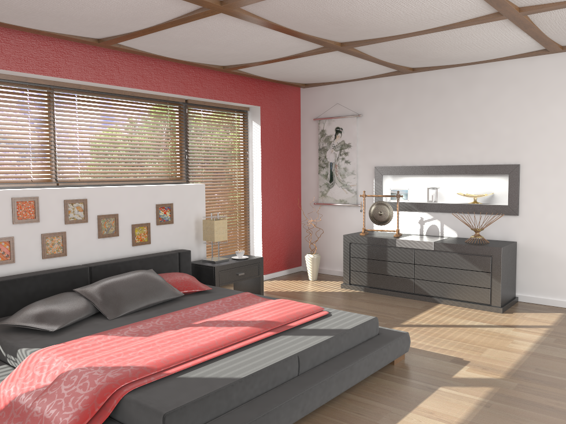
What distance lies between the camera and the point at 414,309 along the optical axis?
4.87 m

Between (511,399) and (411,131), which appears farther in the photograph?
(411,131)

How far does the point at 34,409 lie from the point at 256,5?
2.62m

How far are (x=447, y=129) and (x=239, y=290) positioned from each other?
2838 millimetres

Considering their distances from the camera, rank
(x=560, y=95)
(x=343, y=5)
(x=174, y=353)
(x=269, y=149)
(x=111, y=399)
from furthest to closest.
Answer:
(x=269, y=149) → (x=560, y=95) → (x=343, y=5) → (x=174, y=353) → (x=111, y=399)

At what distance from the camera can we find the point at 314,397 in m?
2.70

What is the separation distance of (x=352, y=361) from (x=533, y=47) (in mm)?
3250

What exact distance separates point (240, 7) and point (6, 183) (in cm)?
237

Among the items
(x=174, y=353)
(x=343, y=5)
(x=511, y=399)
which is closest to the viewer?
(x=174, y=353)

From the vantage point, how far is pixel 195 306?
3692mm

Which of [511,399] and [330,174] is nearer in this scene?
[511,399]

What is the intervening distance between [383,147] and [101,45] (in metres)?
3.28

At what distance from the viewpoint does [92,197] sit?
14.2ft

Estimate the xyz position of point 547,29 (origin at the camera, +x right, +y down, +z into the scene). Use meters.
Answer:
(1.99, -1.37, 3.87)

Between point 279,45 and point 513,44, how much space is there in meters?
1.93

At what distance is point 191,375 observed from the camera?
2.53m

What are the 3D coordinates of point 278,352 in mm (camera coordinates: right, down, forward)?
(-23, 782, 2852)

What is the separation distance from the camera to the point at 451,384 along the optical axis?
3161 mm

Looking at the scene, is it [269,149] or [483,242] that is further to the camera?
[269,149]

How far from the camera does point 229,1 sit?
3.18 metres

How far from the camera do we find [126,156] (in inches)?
194

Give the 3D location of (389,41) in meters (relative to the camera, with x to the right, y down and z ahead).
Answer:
(0.87, -1.39, 4.19)

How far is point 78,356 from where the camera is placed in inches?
108
